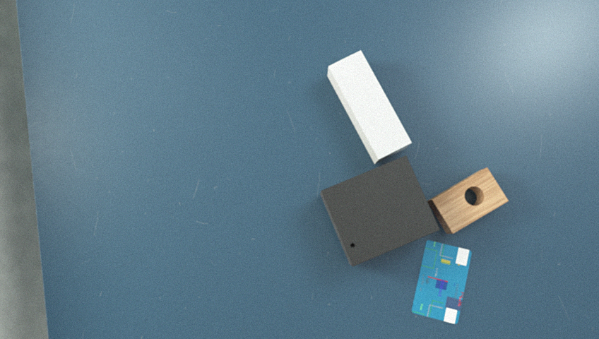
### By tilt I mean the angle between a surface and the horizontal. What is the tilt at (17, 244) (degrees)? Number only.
90

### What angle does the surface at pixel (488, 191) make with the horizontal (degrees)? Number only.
0

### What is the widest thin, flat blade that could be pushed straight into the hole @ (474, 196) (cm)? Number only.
2.2

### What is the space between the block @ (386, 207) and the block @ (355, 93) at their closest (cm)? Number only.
0.8

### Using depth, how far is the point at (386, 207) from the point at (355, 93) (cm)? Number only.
13.6

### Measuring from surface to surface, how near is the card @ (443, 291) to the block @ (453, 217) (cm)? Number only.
1.2

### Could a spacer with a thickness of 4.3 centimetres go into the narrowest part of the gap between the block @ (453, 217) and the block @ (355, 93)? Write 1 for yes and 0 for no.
1

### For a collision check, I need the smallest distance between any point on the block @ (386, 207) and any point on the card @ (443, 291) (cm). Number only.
1.0

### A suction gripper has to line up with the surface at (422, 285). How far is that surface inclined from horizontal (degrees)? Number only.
0

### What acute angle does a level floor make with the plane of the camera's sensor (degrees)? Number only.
8

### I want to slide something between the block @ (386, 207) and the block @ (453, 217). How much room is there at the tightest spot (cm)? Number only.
1.1

